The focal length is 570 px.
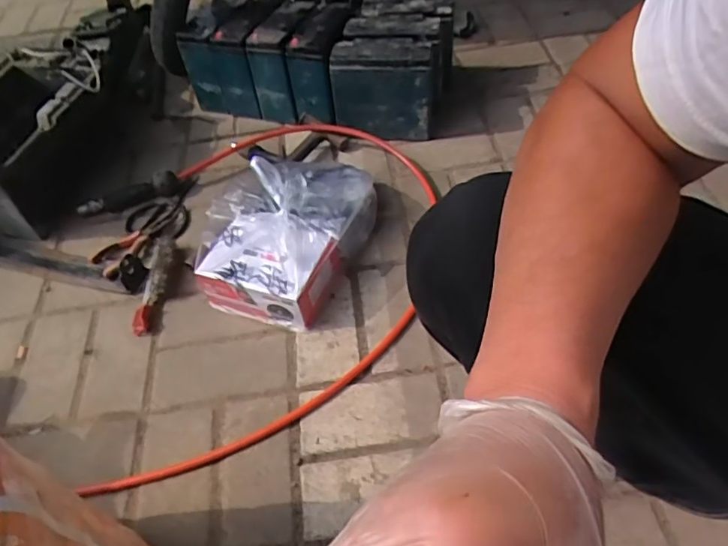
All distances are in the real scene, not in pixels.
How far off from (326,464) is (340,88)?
24.87 inches

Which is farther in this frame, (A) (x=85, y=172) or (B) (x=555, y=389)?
(A) (x=85, y=172)

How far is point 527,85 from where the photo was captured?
114.3 cm

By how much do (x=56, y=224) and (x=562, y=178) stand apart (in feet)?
2.988

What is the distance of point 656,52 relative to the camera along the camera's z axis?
267 millimetres

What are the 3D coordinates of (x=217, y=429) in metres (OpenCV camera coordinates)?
(-0.188, 0.200, 0.728)

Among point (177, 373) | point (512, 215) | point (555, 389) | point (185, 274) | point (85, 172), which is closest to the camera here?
point (555, 389)

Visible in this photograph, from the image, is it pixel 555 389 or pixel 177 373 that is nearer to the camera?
pixel 555 389

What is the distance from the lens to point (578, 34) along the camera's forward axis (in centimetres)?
123.5

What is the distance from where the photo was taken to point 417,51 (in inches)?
37.39

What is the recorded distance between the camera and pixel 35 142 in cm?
89.1

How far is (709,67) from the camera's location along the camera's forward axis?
242 millimetres

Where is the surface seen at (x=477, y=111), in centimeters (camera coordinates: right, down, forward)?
(22.3, -31.7, 111.4)

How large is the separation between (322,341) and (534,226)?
1.820ft

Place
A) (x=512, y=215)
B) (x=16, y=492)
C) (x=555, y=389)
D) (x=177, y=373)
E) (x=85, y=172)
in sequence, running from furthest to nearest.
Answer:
(x=85, y=172) → (x=177, y=373) → (x=16, y=492) → (x=512, y=215) → (x=555, y=389)

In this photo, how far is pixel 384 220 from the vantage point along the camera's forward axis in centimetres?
96.0

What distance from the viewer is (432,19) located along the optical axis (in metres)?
1.008

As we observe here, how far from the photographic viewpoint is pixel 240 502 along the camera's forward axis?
0.672 metres

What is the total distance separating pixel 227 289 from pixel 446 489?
2.196ft

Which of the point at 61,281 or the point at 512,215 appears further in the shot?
the point at 61,281

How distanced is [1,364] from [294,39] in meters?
0.677

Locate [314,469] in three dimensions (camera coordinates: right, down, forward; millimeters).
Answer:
(-61, 239, 691)

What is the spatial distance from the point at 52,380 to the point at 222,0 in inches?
29.28
